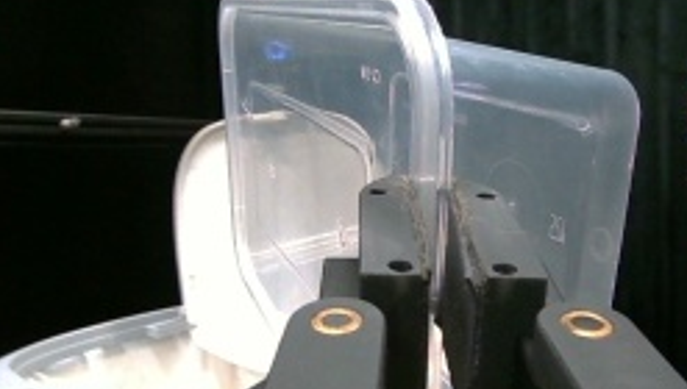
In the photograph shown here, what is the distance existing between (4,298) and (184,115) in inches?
19.81

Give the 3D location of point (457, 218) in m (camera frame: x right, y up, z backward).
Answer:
(0.018, -0.004, -0.094)

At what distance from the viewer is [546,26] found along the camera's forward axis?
213.4cm

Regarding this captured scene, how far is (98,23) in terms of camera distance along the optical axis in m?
1.16

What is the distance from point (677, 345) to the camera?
74.19 inches

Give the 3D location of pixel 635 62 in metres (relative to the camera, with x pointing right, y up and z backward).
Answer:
(0.963, 0.435, -1.942)

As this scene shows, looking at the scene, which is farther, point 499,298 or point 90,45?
point 90,45

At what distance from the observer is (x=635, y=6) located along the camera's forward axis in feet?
6.35

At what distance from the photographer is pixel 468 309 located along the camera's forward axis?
8.1 cm

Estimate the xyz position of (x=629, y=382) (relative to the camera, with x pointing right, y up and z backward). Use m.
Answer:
(0.030, -0.020, -0.061)

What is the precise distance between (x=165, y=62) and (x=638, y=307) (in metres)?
1.67

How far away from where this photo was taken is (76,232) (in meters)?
1.11

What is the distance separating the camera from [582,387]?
60mm

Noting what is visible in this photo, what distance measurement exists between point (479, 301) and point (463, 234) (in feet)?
0.05

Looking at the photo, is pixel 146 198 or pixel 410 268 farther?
pixel 146 198

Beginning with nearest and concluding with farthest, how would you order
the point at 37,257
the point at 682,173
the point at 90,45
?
the point at 37,257 → the point at 90,45 → the point at 682,173

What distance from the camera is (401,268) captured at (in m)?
0.08

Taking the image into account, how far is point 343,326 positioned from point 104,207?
1164 mm

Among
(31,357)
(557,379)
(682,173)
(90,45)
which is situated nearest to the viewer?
(557,379)

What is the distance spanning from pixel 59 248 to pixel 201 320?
2.641 feet

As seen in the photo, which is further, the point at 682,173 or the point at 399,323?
the point at 682,173

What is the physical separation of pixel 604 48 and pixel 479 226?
2.16 metres

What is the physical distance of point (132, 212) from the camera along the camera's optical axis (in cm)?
119.6
